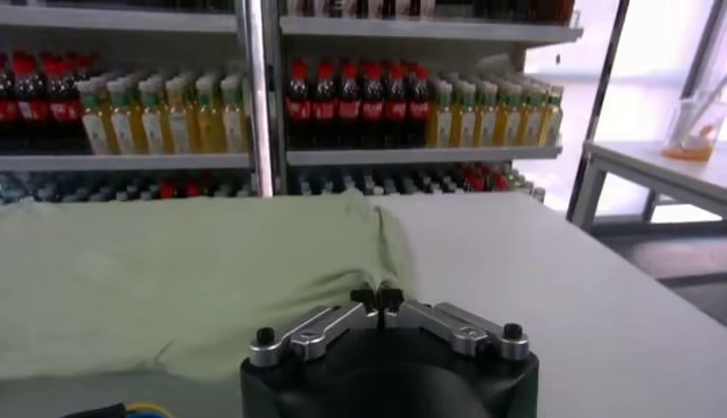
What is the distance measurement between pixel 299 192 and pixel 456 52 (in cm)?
78.9

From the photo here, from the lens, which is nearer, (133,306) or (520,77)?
(133,306)

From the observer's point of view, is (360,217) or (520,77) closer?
(360,217)

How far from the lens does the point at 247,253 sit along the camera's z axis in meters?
0.457

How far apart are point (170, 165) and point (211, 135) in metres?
0.142

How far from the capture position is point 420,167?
4.736 feet

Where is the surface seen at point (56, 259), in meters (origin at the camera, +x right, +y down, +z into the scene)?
(-0.360, 0.053, 0.431)

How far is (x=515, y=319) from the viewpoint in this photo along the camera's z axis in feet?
1.193

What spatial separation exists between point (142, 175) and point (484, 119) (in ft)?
3.819

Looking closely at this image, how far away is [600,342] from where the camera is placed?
13.30 inches

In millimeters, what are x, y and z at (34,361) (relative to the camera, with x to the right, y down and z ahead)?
(-266, 118, 298)

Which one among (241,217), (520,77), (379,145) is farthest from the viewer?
(520,77)

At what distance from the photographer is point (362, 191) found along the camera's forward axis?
125.5cm

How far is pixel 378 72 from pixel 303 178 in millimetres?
471

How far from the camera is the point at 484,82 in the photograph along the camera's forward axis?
3.914 feet

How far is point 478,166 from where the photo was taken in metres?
1.391

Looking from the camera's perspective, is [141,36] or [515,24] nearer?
[515,24]

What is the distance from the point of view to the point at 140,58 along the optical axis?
126.5cm

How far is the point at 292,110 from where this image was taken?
3.517 feet

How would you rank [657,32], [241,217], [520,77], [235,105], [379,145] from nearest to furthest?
[241,217] → [235,105] → [379,145] → [520,77] → [657,32]

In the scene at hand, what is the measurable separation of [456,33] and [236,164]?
73.0 cm

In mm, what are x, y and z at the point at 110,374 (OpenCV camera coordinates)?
(-200, 125, 289)

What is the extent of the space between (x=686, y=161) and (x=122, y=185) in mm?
1643
